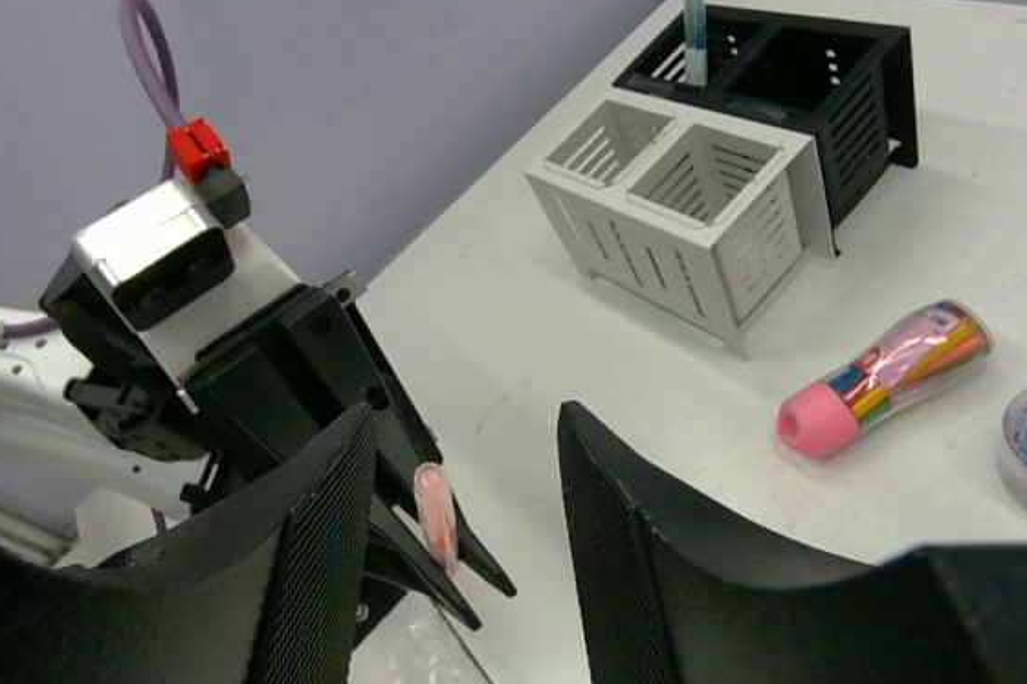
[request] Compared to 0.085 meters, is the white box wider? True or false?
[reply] True
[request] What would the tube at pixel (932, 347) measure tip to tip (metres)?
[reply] 0.134 meters
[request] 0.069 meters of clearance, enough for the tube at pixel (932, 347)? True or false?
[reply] True
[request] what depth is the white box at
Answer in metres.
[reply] 0.470 meters
